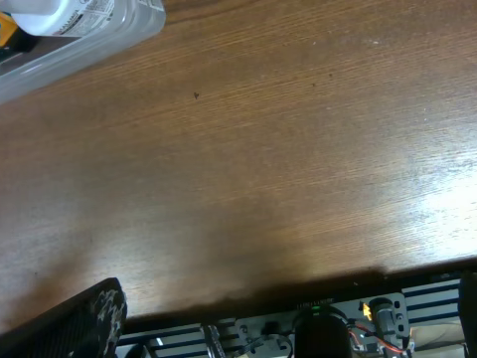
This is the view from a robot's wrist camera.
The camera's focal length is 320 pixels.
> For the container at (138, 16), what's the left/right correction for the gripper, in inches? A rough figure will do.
Probably 4in left.
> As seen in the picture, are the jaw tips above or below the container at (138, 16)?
In the picture, the jaw tips are below the container at (138, 16).
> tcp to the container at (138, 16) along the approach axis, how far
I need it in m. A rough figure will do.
Around 0.19m forward.
